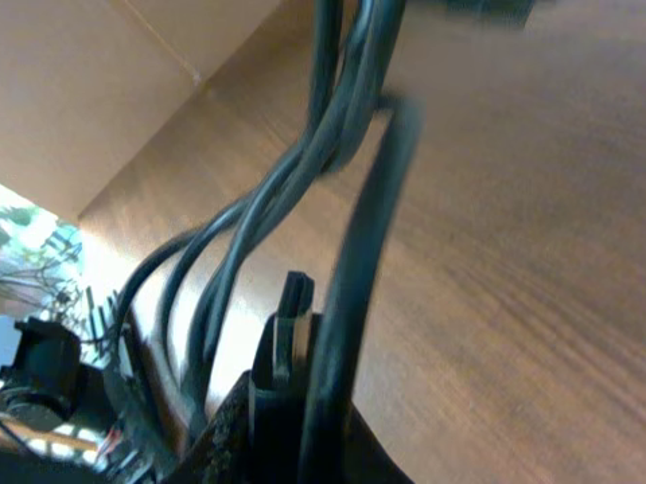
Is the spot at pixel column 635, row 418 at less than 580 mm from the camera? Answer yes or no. Yes.
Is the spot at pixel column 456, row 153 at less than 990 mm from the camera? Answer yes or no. Yes.
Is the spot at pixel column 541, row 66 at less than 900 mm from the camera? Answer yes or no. Yes.
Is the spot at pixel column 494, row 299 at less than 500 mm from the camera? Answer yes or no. Yes.
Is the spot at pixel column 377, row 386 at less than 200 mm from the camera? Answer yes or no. No.
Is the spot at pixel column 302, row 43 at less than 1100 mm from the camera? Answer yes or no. Yes.
